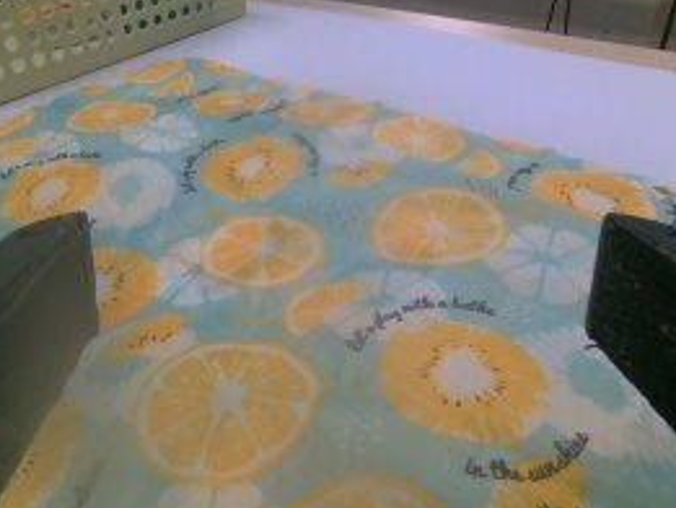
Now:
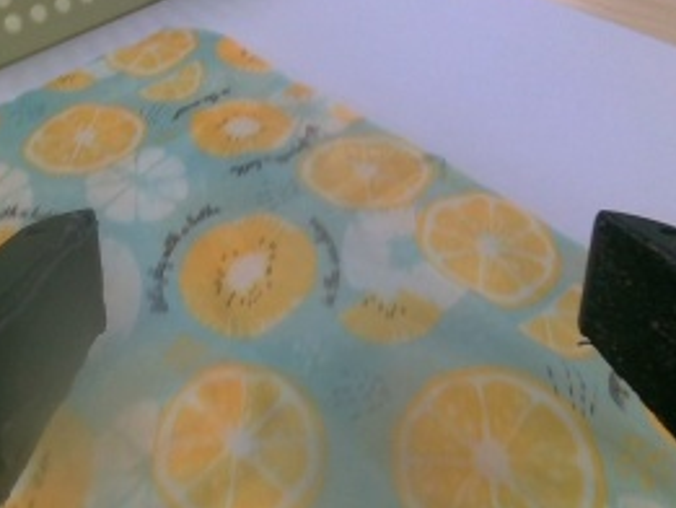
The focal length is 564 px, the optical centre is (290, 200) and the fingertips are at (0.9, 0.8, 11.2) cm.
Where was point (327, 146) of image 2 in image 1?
[296, 106]
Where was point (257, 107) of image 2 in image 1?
[239, 94]
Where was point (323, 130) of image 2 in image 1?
[292, 100]
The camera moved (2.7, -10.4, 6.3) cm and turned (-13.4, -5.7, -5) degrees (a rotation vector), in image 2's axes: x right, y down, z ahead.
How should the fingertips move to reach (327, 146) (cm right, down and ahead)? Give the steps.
Same point in image 1: (296, 106)
Lens distortion: small
With the camera's turn undone = (296, 106) rotated by (13.4, 5.7, 5) degrees = (370, -35)
Disparity in y = -35 − 146 = -181 px
Pixels from centre = -35 − 200 = -235 px
Depth = (focal length × move down − pixels from centre × move ahead) / disparity = (564 × (-10.4) − (-235) × 6.3) / (-181) = (-5865.6 − (-1480.5)) / (-181) = -4385.1 / (-181) = 24.2 cm
Right of the camera = (x − centre x) × depth / focal length = (327 − 290) × 24.2 / 564 = 1.6 cm
Down from the camera = (y − centre y) × depth / focal length = (146 − 200) × 24.2 / 564 = -2.3 cm
Offset = (right, down, depth) − fingertips = (1.6, -2.3, 24.2) − (0.9, 0.8, 11.2) = (0.7, -3.1, 13.0) cm
Is that point where the fingertips would close? no
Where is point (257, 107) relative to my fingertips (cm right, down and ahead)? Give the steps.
Same point in image 1: (239, 94)
Lens distortion: small
With the camera's turn undone = (239, 94) rotated by (13.4, 5.7, 5) degrees = (310, -53)
Disparity in y = -53 − 107 = -160 px
Pixels from centre = -53 − 200 = -253 px
Depth = (focal length × move down − pixels from centre × move ahead) / disparity = (564 × (-10.4) − (-253) × 6.3) / (-160) = (-5865.6 − (-1593.9)) / (-160) = -4271.7 / (-160) = 26.7 cm
Right of the camera = (x − centre x) × depth / focal length = (257 − 290) × 26.7 / 564 = -1.6 cm
Down from the camera = (y − centre y) × depth / focal length = (107 − 200) × 26.7 / 564 = -4.4 cm
Offset = (right, down, depth) − fingertips = (-1.6, -4.4, 26.7) − (0.9, 0.8, 11.2) = (-2.5, -5.2, 15.5) cm
Is that point where the fingertips would close? no
